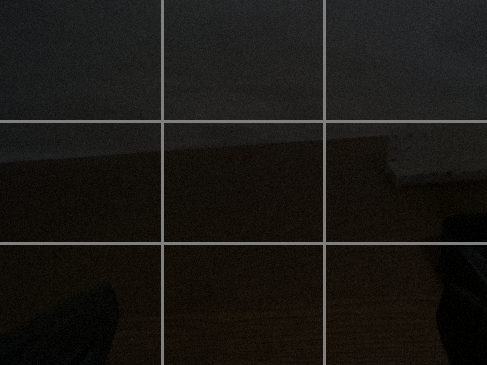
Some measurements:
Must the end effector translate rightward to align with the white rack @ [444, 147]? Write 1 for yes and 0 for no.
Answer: 1
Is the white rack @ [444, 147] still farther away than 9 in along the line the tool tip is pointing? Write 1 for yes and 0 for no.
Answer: 1
